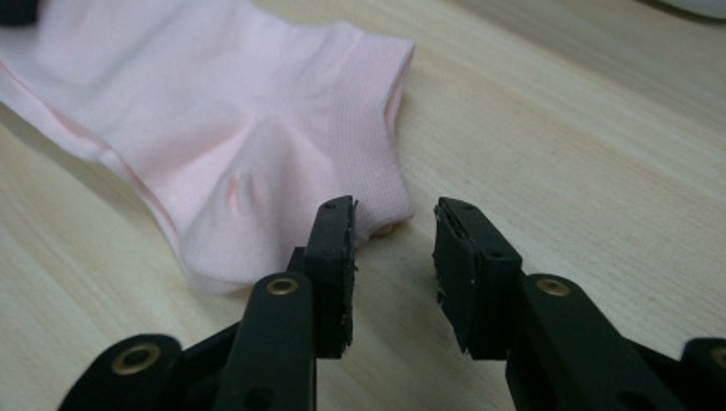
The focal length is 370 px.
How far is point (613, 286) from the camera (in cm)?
10.9
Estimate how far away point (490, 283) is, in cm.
7.0
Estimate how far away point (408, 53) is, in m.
0.12
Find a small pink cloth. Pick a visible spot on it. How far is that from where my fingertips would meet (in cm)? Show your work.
Where the fingertips would meet: pixel (391, 227), depth: about 11.2 cm
Small pink cloth: pixel (230, 105), depth: about 12.0 cm
Forward = object depth - fingertip depth = 12.0 - 11.2 = 0.8 cm
Right of the fingertips: about -5.1 cm
Down from the fingertips: about -3.9 cm
Straight-line distance = sqrt(forward^2 + right^2 + down^2) = sqrt(0.8^2 + (-5.1)^2 + (-3.9)^2) = 6.5 cm
